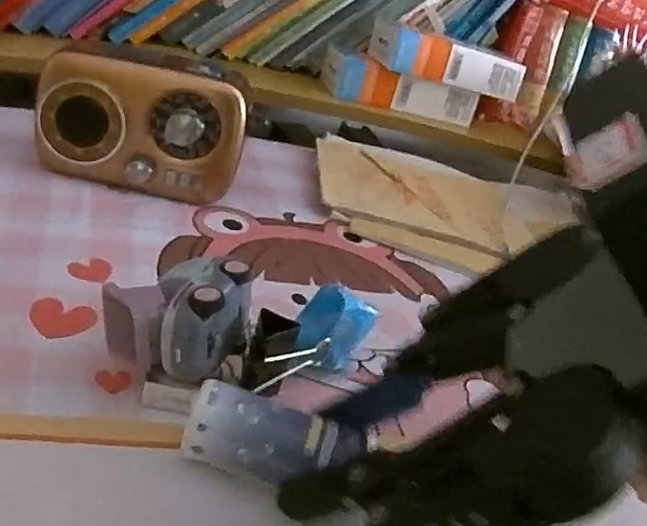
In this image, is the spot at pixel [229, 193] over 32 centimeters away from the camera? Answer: yes
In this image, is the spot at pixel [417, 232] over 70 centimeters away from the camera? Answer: no
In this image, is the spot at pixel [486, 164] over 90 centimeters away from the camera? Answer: no
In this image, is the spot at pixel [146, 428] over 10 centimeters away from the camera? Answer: yes
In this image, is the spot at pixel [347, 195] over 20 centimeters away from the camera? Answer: yes
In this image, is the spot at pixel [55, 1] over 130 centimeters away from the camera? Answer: no
